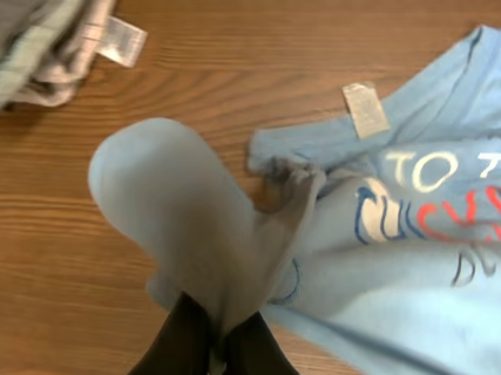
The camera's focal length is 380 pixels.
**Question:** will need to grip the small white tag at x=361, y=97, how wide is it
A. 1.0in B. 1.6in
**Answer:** A. 1.0in

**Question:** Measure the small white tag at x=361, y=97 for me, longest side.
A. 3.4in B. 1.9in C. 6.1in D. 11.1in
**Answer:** B. 1.9in

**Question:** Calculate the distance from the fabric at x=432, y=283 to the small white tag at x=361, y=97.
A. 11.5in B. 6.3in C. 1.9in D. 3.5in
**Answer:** B. 6.3in

